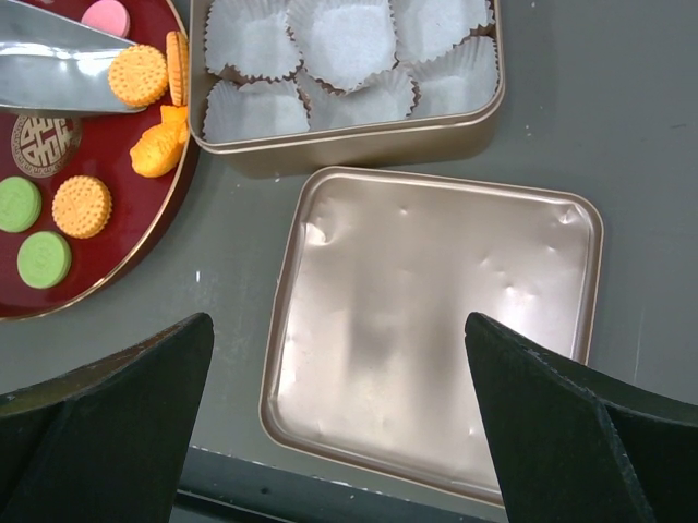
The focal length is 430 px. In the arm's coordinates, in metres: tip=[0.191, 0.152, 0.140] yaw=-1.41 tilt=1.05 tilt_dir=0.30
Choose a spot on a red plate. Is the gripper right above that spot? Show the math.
Red plate: pixel (47, 151)
Spot straight below the gripper: (388, 329)
Error right in the picture ≈ -0.276 m
Error up in the picture ≈ 0.142 m
Picture right, in the arm's axes = (cos(yaw), sin(yaw)) = (cos(-1.41), sin(-1.41)) = (0.160, -0.987)
Picture up, in the arm's axes = (-sin(yaw), cos(yaw)) = (0.987, 0.160)
Move = error right · picture right + error up · picture up = -0.276 · (0.160, -0.987) + 0.142 · (0.987, 0.160) = (0.096, 0.295) m
New position = tip + move = (0.191, 0.152) + (0.096, 0.295) = (0.287, 0.447) m
Length of the move = √(0.096² + 0.295²) = 0.310 m
Lined up (within 0.02 m)? 0.310 ≥ 0.02, so no
